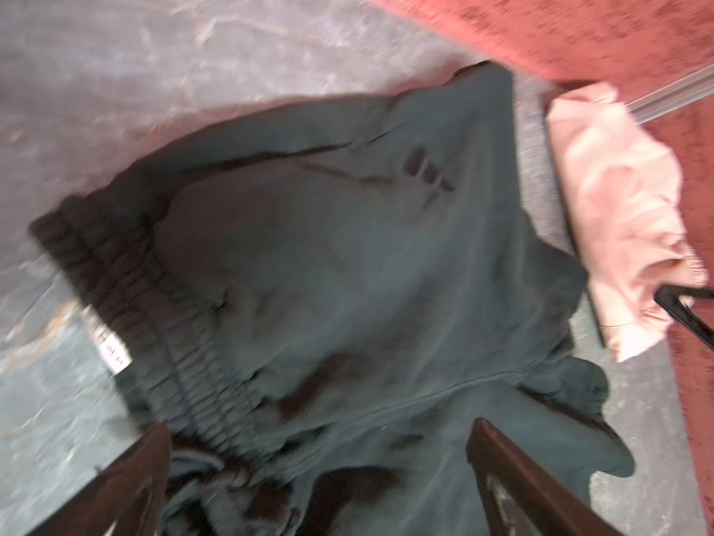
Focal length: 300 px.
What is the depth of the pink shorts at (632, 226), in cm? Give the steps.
Actual span ≈ 37.0 cm
Endpoints: (596, 82), (662, 340)
Span in the image = sqrt((662 - 596)^2 + (340 - 82)^2) = 266 px
Distance from the camera = focal length * actual span / span in the image = 300 * 37.0 / 266 = 41.7 cm
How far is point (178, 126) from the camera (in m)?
0.204
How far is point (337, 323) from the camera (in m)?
0.210
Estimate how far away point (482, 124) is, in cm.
30.3
